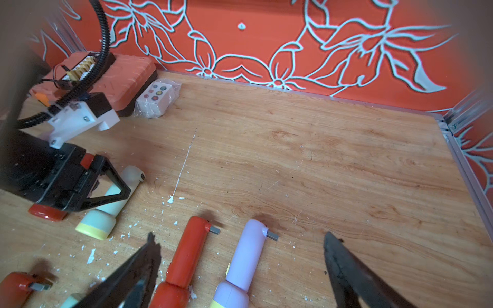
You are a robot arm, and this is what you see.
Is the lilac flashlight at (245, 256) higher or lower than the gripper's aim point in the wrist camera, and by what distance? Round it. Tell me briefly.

You need 6 inches down.

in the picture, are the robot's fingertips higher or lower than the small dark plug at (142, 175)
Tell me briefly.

In the picture, the robot's fingertips appear lower than the small dark plug at (142, 175).

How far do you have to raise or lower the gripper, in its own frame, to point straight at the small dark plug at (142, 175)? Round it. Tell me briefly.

Go 4 inches down.

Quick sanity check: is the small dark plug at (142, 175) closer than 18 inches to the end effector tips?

Yep.

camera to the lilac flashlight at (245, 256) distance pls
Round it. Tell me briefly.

Somewhere near 10 inches.

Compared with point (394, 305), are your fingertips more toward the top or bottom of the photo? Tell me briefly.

The fingertips are closer to the top edge than point (394, 305).

